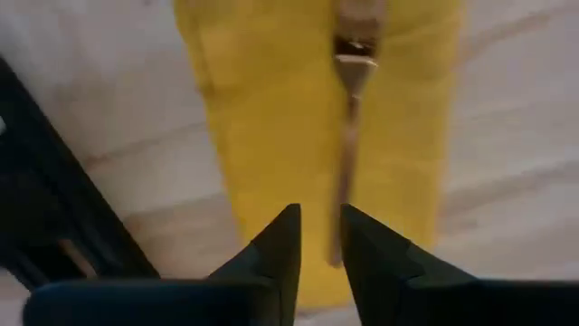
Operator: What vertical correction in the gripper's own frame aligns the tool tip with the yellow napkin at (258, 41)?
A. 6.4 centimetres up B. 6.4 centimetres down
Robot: A.
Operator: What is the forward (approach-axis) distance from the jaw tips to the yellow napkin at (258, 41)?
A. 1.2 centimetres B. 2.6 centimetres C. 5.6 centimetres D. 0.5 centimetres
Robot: C.
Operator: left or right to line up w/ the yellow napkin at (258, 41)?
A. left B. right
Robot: A.
